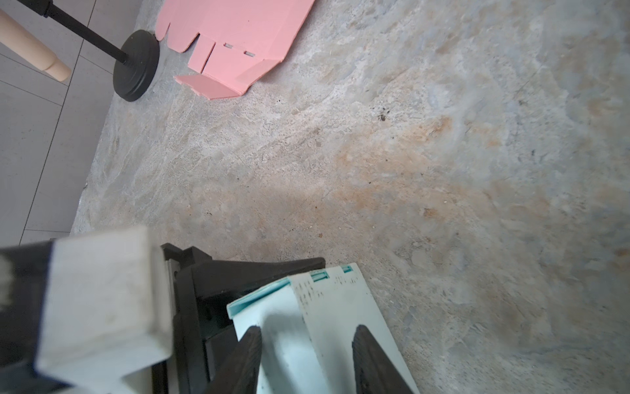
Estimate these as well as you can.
Relative to the gripper, the flat pink box blank at pixel <239, 30> is on the left.
The approach depth from the fingertips to the flat pink box blank at pixel <239, 30> is about 289 mm.
